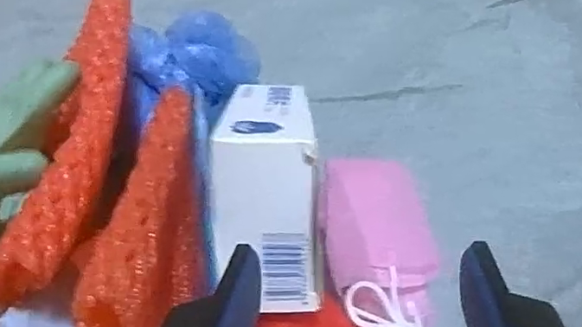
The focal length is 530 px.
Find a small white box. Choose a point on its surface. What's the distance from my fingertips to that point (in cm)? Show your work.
Where the fingertips would meet: at (364, 266), depth ≈ 12.9 cm
Small white box: at (261, 140), depth ≈ 14.8 cm
Ahead = object depth − fingertip depth = 14.8 − 12.9 = 1.9 cm
Right of the fingertips ≈ -2.9 cm
Down from the fingertips ≈ -3.1 cm
Straight-line distance = √(ahead² + right² + down²) = √(1.9² + (-2.9)² + (-3.1)²) = 4.7 cm
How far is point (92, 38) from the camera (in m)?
0.205
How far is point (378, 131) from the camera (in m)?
0.289
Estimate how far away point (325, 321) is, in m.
0.167
